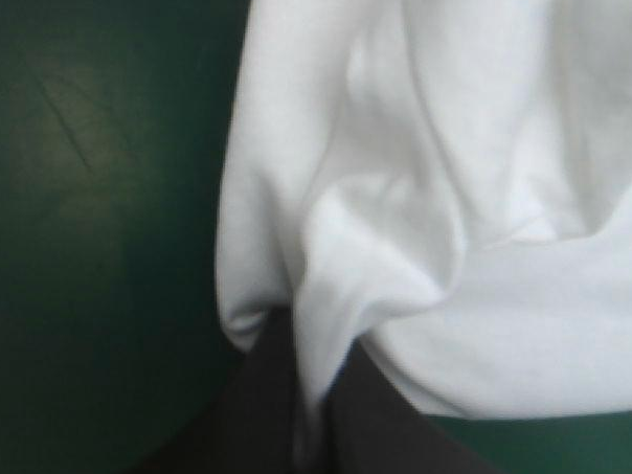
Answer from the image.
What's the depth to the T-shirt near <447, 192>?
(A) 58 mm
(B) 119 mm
B
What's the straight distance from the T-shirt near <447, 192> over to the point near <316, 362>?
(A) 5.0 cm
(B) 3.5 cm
A
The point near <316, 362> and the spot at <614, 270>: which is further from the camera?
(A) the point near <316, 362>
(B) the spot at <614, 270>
B
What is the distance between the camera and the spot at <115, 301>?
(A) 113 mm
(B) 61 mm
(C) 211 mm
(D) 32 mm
A
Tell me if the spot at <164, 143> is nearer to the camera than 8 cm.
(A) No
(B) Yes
A
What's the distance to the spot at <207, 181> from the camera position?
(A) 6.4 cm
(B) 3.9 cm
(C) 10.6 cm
C
